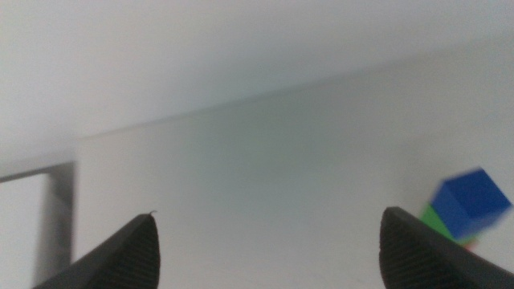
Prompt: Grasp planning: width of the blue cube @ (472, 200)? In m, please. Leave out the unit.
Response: 0.066

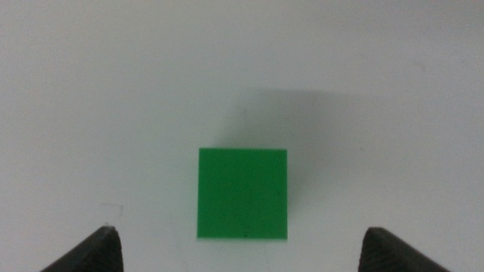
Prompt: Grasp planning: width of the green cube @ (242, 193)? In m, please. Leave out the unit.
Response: 0.049

